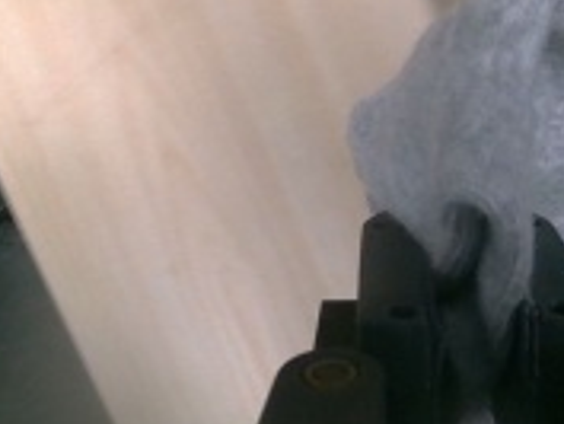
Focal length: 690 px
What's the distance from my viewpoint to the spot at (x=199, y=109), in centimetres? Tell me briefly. From the lens, the spot at (x=199, y=109) is about 27.4 centimetres away.
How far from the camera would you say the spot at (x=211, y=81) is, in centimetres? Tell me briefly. The spot at (x=211, y=81) lies at roughly 27.1 centimetres from the camera.
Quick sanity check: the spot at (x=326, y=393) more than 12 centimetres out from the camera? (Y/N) N
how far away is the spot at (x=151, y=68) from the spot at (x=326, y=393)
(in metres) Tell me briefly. Taking depth into account, the spot at (x=326, y=393) and the spot at (x=151, y=68) are 0.226 metres apart.
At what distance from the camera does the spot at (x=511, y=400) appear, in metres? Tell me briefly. Along the camera's viewing axis, the spot at (x=511, y=400) is 0.083 metres out.
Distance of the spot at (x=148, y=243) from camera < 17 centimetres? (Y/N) N
